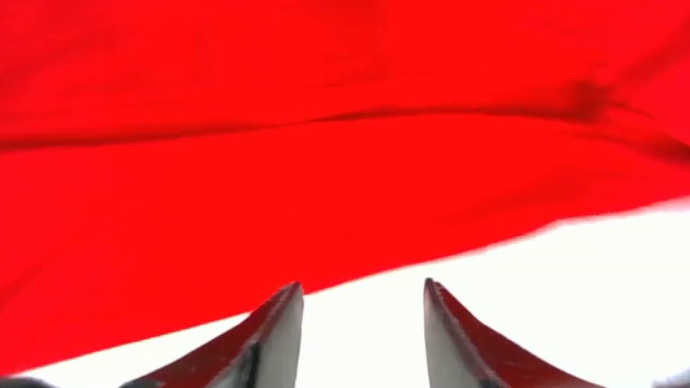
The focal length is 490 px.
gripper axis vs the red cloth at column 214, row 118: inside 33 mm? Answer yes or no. no
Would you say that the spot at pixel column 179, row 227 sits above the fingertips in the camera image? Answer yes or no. Yes.
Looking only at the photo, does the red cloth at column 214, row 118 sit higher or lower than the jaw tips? The red cloth at column 214, row 118 is higher in the photo.
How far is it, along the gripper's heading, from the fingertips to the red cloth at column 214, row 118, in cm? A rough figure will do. 11 cm in the pointing direction.
